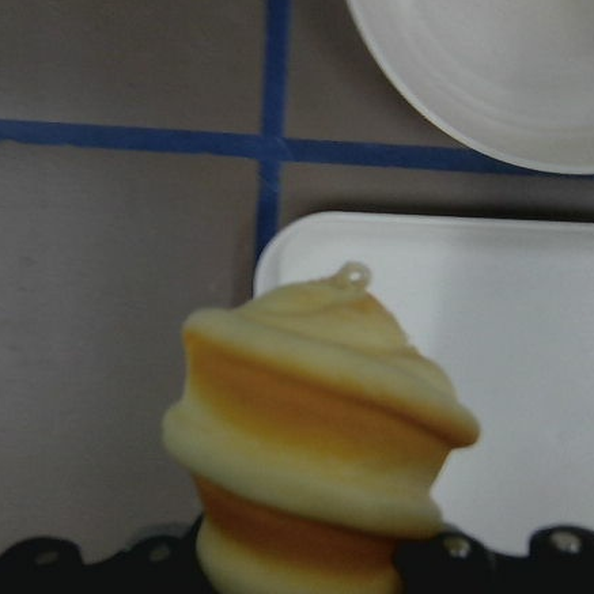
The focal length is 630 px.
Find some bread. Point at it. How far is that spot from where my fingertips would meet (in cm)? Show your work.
Where the fingertips would meet: at (283, 495), depth ≈ 16.0 cm
Bread: at (313, 427), depth ≈ 11.5 cm
Forward = object depth − fingertip depth = 11.5 − 16.0 = -4.5 cm
Right of the fingertips ≈ 0.2 cm
Down from the fingertips ≈ -2.9 cm
Distance = √(forward² + right² + down²) = √((-4.5)² + 0.2² + (-2.9)²) = 5.4 cm
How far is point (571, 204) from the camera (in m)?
0.28
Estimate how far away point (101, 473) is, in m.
0.33
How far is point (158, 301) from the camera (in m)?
0.30
